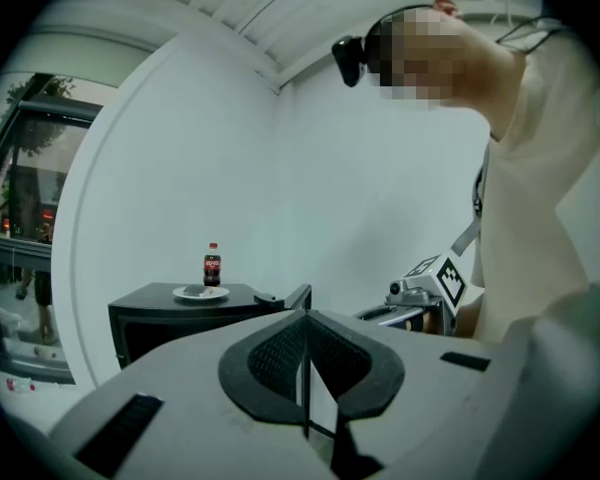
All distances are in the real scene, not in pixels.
Determine the distance from the point at x=347, y=100 to the point at x=340, y=143. Around 34.4 centimeters.
Which has more distance from the camera: the point at x=415, y=336 or the point at x=297, y=216? The point at x=297, y=216 is the more distant one.
Calculate the distance from the point at x=188, y=287 to the point at x=297, y=216. approx 59.6 centimeters
